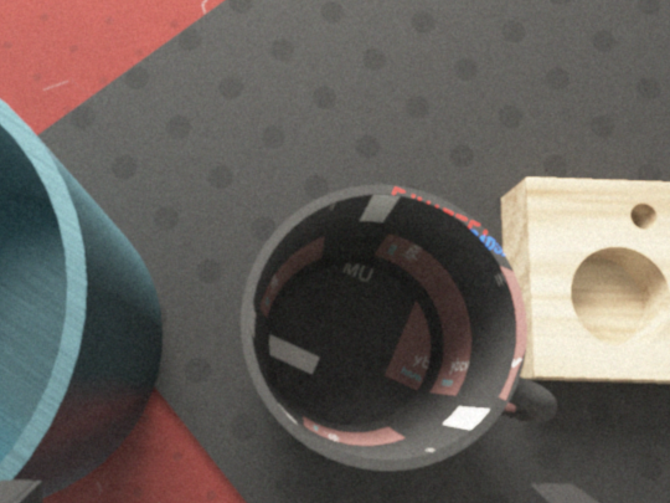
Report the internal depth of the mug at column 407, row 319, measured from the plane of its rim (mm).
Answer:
74
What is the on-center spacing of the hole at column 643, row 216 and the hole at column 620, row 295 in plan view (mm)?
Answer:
38
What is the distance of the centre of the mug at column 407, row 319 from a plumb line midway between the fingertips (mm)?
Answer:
58
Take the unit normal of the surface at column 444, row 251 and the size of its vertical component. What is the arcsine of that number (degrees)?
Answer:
2
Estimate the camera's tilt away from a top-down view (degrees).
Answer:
16
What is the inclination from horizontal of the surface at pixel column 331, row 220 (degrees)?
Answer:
89
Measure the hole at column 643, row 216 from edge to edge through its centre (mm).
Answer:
12
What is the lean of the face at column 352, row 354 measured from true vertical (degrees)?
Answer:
90
